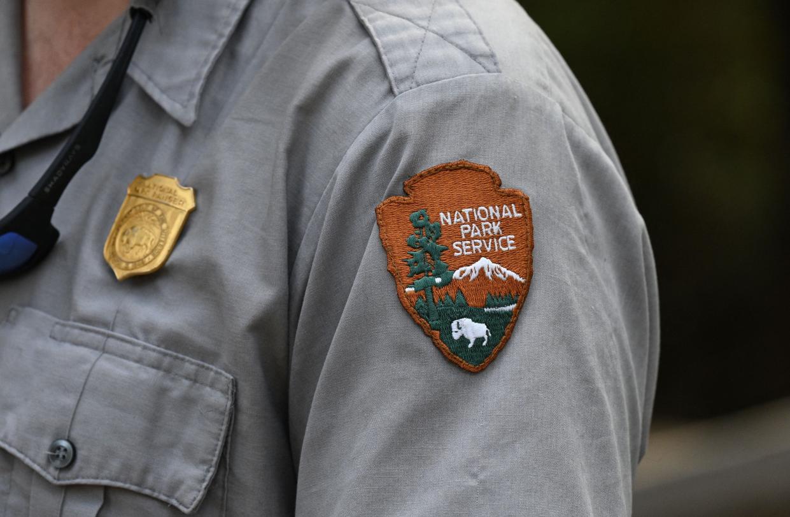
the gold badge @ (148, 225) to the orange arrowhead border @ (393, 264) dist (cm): 13
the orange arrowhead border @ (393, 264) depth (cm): 64
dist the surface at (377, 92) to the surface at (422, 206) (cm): 6
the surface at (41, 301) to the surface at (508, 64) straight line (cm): 25
